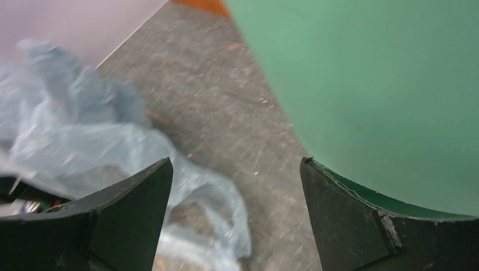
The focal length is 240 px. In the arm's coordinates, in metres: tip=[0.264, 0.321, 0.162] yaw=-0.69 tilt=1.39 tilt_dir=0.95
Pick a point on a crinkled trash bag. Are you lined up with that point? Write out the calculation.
Crinkled trash bag: pixel (52, 135)
Going straight down, the gripper lands at: (283, 210)
Offset right in the picture ≈ -0.176 m
Offset up in the picture ≈ 0.048 m
Picture right, in the arm's axes = (cos(yaw), sin(yaw)) = (cos(-0.69), sin(-0.69)) = (0.771, -0.637)
Picture up, in the arm's axes = (-sin(yaw), cos(yaw)) = (0.637, 0.771)
Move = offset right × picture right + offset up × picture up = -0.176 × (0.771, -0.637) + 0.048 × (0.637, 0.771) = (-0.105, 0.149) m
Target = tip + move = (0.264, 0.321) + (-0.105, 0.149) = (0.159, 0.470) m
Length of the move = √((-0.105)² + 0.149²) = 0.182 m
Lined up (within 0.02 m)? 0.182 ≥ 0.02, so no
